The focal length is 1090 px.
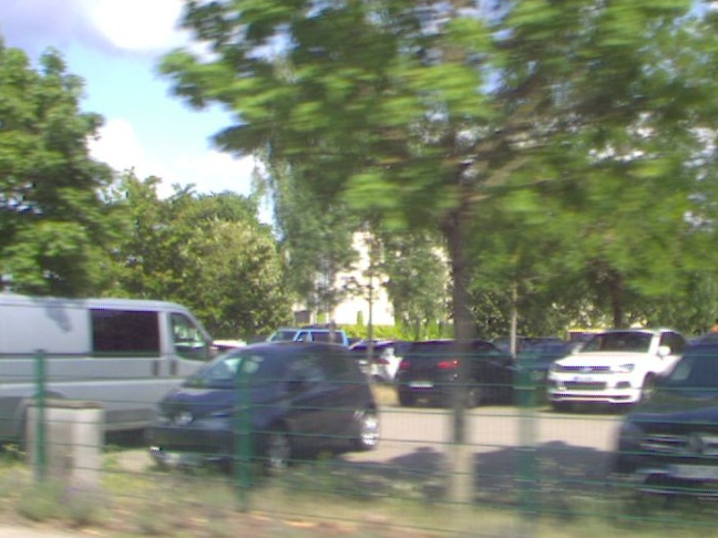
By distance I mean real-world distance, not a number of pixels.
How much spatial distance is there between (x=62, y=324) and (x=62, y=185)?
2310 mm

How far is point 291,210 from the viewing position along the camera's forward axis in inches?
1162

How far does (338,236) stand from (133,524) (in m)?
17.0

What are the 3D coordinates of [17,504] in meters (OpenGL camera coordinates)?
(-2.64, -1.75, -8.34)

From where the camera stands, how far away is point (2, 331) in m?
14.0

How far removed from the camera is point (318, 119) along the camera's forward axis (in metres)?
7.60

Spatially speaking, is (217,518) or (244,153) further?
(244,153)

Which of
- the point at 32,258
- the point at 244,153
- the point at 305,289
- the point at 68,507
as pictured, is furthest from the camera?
the point at 305,289

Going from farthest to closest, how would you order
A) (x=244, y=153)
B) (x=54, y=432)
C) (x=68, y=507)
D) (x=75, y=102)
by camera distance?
(x=75, y=102) > (x=54, y=432) > (x=244, y=153) > (x=68, y=507)

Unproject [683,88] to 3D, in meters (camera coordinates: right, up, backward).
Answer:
(2.69, 1.44, -9.12)

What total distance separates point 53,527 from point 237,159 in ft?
10.4

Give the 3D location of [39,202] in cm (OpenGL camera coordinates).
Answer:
(-463, 92, -1592)

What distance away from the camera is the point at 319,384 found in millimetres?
8183

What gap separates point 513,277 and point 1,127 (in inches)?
438

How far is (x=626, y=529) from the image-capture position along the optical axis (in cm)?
827

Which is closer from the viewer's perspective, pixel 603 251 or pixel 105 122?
pixel 105 122

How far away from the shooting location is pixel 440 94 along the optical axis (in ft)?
25.1

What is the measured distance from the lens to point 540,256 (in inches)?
908

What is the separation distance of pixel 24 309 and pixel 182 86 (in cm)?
688

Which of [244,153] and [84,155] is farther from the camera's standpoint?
[84,155]

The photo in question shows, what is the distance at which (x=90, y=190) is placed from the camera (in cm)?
1512

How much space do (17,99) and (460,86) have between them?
8813mm

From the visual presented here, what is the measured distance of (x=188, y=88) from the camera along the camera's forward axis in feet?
27.6
